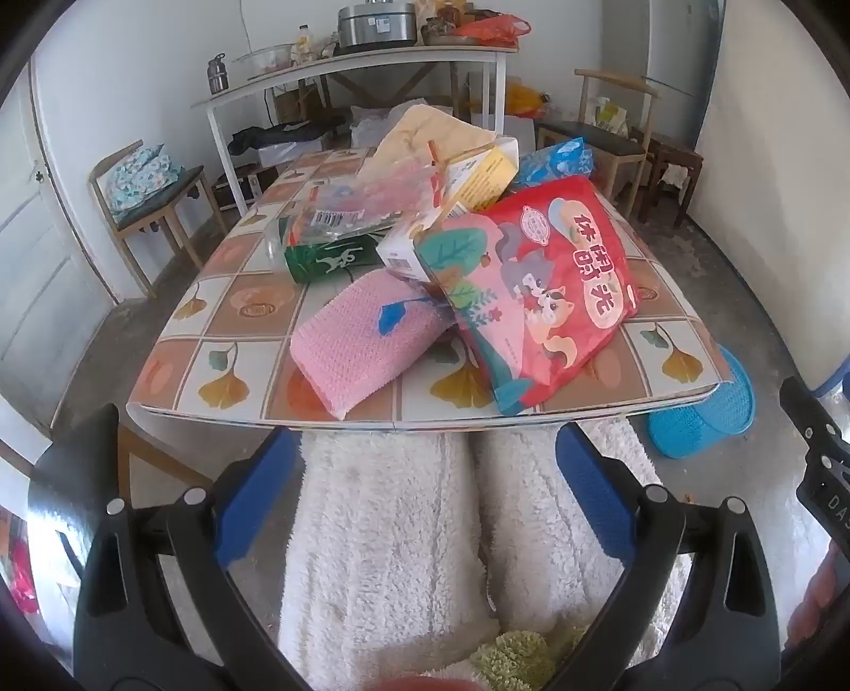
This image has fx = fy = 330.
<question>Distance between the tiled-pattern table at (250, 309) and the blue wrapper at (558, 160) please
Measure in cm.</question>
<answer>32.6cm</answer>
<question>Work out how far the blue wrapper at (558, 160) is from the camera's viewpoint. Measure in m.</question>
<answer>0.240m</answer>
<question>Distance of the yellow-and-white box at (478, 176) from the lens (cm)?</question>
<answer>22.8cm</answer>
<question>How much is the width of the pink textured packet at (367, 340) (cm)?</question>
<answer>10.6cm</answer>
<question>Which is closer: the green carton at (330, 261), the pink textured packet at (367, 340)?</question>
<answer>the pink textured packet</answer>
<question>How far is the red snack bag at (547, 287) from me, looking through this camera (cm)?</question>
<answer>21.6cm</answer>
